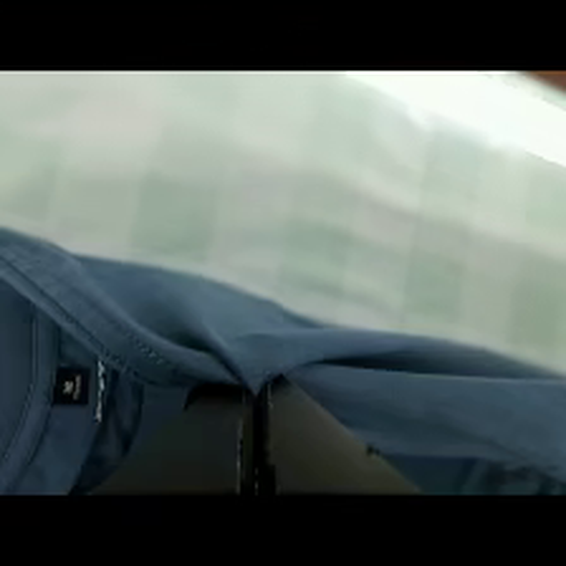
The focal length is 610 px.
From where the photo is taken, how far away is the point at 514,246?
370 millimetres

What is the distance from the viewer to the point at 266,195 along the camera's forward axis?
1.035 ft

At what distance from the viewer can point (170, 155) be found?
0.982ft

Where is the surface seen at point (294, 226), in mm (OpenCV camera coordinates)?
(16, -35, 319)

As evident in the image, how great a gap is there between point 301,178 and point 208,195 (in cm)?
5.3

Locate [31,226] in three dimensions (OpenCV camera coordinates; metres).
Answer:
(-0.105, -0.030, 0.275)

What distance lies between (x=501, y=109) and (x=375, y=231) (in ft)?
0.395

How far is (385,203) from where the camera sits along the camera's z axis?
1.115 ft

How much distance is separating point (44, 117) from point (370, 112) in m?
0.173

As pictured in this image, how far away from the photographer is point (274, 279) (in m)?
0.313

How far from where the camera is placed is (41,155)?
0.279m

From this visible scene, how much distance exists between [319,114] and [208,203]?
0.082 metres

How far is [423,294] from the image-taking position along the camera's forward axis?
0.345 metres

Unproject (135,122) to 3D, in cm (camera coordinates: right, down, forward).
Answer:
(-6.2, -8.3, 29.4)

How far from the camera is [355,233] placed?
13.07 inches

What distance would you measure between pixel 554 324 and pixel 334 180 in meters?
0.170

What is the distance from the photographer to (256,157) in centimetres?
31.5

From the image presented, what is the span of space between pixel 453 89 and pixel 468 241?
91 mm
